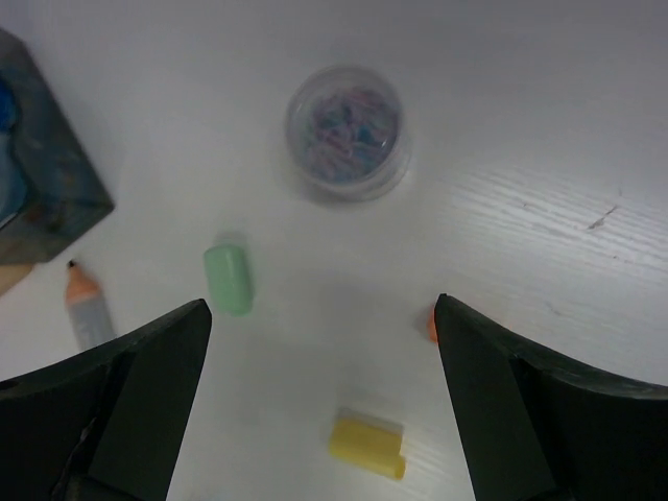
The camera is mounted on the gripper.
The yellow eraser at (x=365, y=445) lies to the gripper's right.
The green eraser at (x=229, y=279) lies to the gripper's left.
The small translucent cup lies to the gripper's right.
The forward distance from the fingertips along the tool axis to the green eraser at (x=229, y=279) is 6.7 centimeters.
